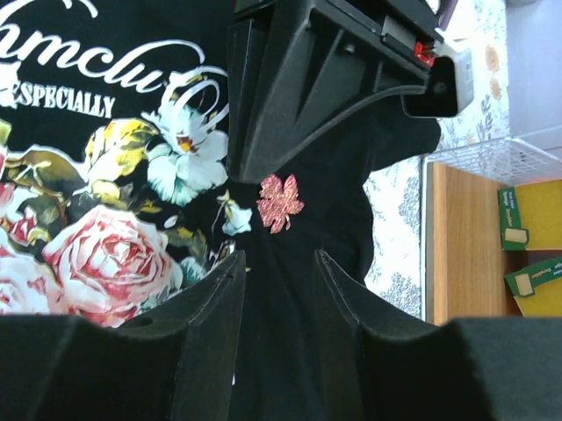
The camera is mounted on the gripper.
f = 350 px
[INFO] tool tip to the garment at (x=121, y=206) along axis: 44 mm
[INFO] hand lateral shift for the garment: Left by 87 mm
